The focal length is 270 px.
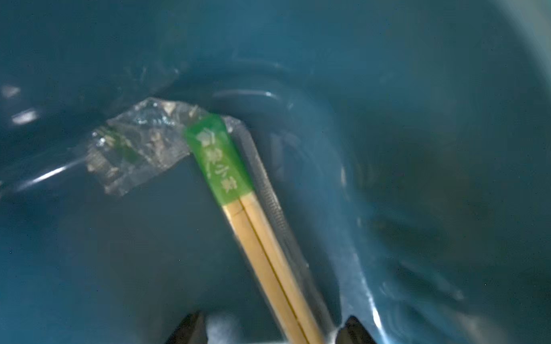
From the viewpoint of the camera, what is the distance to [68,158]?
0.275ft

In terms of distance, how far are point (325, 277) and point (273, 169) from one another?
4.2cm

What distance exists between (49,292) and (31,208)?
27 millimetres

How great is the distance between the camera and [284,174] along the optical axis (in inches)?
3.70

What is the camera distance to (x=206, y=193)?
91 mm

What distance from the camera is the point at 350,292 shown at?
0.101m

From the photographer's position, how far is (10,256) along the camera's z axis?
83mm

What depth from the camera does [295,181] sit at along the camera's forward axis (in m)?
0.095

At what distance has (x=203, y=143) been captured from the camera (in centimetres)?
8.6

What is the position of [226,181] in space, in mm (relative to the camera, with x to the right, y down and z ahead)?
(-16, 3, 88)

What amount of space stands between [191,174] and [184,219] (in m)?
0.015

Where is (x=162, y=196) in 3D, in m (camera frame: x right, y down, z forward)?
(-0.038, 0.008, 0.089)

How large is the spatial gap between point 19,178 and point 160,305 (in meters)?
0.059

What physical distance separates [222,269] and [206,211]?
0.066 ft

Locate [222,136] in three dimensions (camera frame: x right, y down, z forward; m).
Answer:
(-0.017, -0.011, 0.087)

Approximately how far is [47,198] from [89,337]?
0.046m

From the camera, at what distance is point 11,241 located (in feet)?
0.272

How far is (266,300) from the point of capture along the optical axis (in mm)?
94
